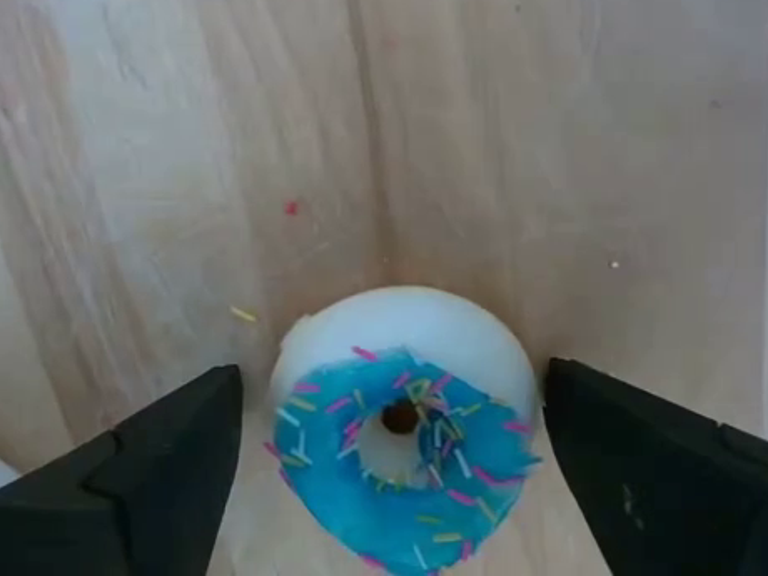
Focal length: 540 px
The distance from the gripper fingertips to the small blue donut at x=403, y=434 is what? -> 13 mm
